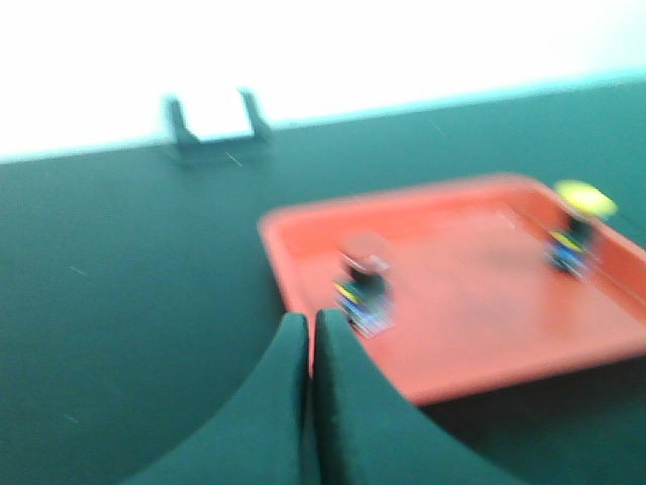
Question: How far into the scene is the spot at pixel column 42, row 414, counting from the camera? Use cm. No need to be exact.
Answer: The camera is 36 centimetres from the spot at pixel column 42, row 414.

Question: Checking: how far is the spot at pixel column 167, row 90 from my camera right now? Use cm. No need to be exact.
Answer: The camera is 79 centimetres from the spot at pixel column 167, row 90.

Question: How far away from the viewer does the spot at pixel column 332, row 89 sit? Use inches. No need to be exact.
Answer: Looks like 35 inches.

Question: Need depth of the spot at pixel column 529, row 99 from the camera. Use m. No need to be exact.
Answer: Around 0.97 metres.

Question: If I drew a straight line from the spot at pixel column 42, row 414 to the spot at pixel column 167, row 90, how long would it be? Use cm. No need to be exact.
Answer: Around 56 centimetres, point to point.

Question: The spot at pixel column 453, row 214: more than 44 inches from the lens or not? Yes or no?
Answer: No

